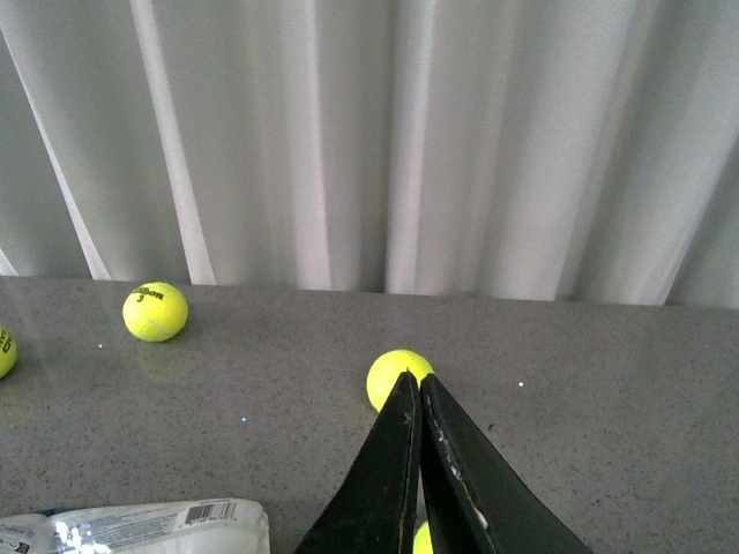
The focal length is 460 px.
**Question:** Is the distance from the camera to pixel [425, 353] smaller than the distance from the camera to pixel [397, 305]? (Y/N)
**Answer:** Y.

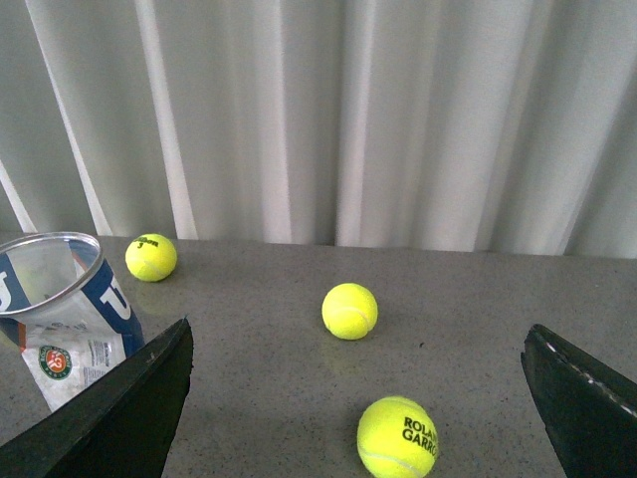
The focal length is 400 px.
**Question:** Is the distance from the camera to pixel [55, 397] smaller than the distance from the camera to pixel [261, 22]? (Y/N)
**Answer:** Y.

